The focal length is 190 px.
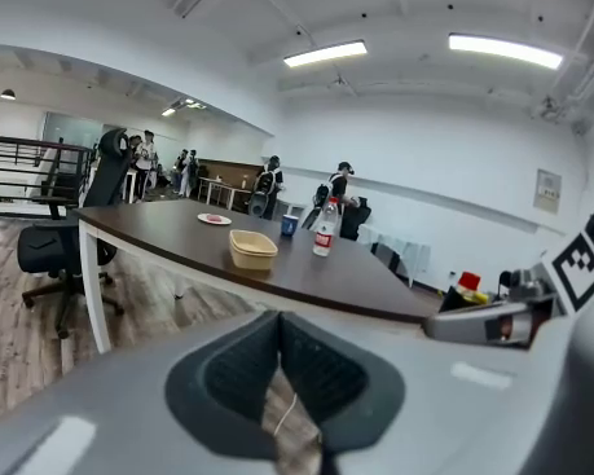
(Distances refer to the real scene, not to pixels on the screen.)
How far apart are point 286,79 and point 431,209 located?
12.035 feet

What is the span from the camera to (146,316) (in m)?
1.007

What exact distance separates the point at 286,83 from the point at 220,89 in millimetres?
1499

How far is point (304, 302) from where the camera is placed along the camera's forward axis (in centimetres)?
44.9

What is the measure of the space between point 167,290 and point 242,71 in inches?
150.17

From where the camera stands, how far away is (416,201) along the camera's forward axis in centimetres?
293.5

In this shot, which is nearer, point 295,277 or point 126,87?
point 295,277

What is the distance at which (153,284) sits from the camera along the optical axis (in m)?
1.325

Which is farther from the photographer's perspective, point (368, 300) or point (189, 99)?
point (189, 99)

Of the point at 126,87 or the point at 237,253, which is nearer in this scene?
the point at 237,253

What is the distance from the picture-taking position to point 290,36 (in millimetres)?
2082

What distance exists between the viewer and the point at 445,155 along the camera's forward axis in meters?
2.566

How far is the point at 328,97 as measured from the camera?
11.162 feet

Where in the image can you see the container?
[251,249]

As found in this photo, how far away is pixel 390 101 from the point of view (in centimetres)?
285.5

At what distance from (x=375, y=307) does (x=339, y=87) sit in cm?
389.1

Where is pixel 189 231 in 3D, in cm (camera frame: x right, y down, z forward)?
(-37.5, -1.7, 62.2)

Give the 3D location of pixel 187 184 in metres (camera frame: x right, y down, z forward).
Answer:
(-2.924, -1.389, 4.567)
